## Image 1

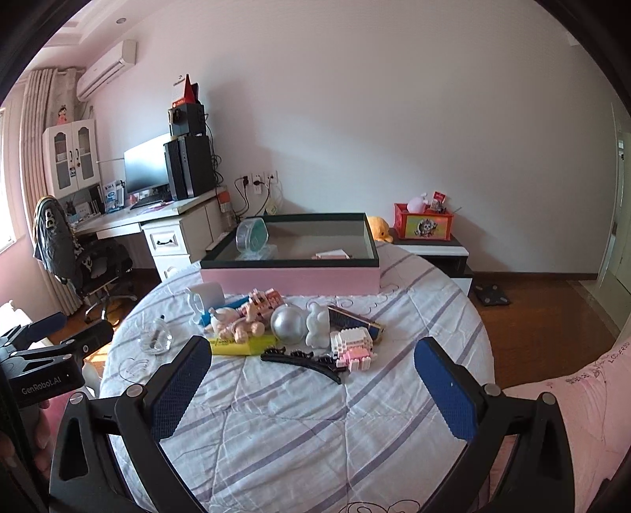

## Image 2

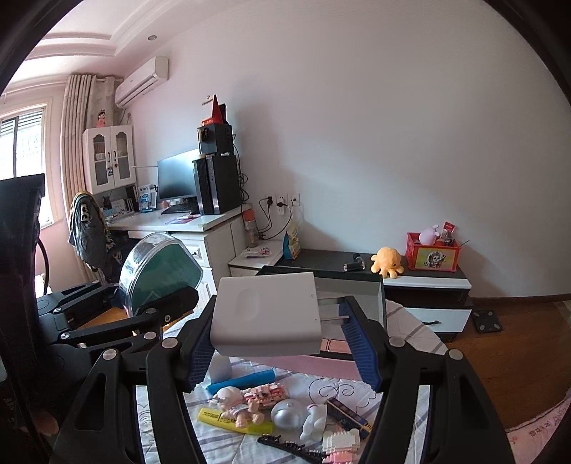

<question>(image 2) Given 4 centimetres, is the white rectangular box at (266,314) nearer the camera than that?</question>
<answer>No</answer>
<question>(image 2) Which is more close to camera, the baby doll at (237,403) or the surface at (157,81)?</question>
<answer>The baby doll at (237,403)</answer>
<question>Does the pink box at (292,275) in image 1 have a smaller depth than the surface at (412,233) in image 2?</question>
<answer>Yes</answer>
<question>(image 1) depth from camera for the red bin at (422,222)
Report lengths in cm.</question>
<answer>About 121.5 centimetres</answer>
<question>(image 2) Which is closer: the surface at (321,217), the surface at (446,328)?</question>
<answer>The surface at (446,328)</answer>
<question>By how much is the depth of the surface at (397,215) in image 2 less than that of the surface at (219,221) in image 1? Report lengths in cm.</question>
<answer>19.6 centimetres</answer>
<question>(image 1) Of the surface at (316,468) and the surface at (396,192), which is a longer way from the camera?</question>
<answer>The surface at (396,192)</answer>
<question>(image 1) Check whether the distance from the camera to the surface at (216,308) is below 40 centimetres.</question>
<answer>Yes</answer>
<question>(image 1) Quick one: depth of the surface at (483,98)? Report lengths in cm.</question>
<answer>About 94.2 centimetres</answer>
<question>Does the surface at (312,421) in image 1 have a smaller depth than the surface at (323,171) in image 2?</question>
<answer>Yes</answer>
